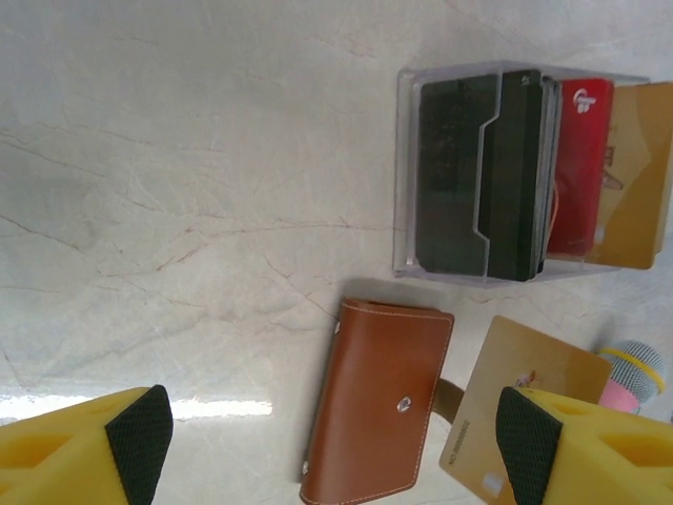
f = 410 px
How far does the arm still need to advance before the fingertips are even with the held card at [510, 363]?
8.4 centimetres.

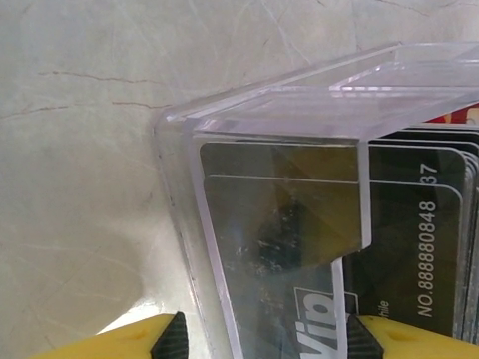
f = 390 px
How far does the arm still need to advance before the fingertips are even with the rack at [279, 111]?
1.9 centimetres.

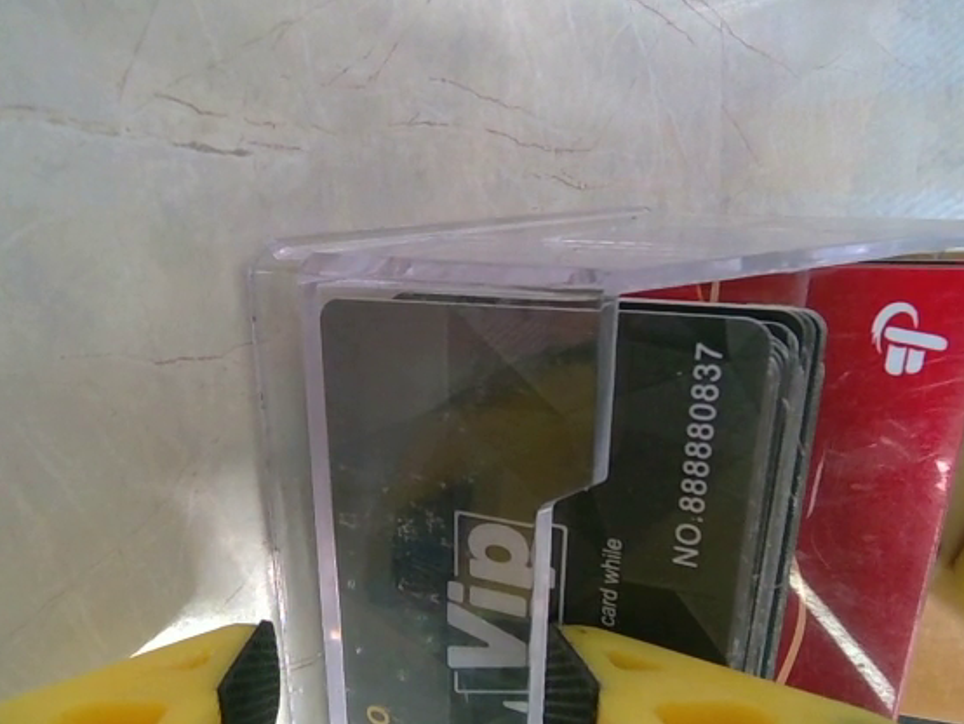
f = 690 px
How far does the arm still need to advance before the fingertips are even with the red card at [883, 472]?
2.4 centimetres.

